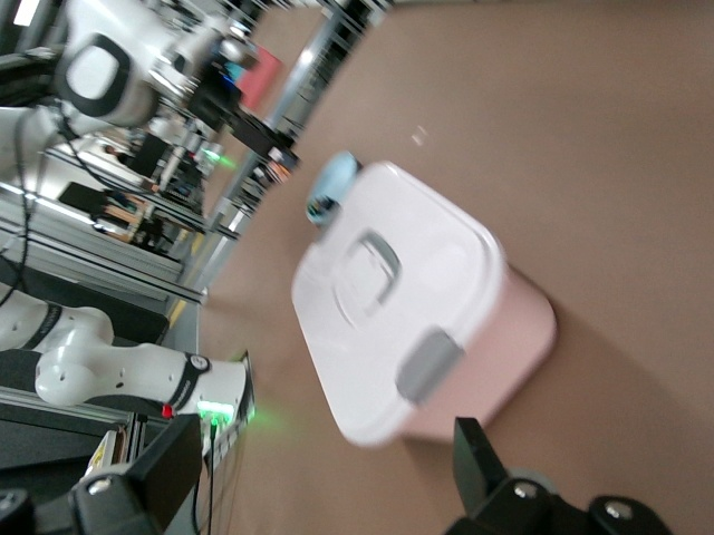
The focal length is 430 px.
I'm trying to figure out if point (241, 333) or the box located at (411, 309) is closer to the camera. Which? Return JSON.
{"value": "box located at (411, 309)"}

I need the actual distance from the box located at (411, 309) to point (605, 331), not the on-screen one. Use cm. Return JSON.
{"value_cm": 19.4}

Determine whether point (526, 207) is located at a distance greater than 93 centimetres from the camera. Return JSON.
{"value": false}

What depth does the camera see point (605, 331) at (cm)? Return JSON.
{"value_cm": 41.8}

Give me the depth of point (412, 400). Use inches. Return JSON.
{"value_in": 14.2}

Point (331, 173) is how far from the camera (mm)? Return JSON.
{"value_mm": 1004}

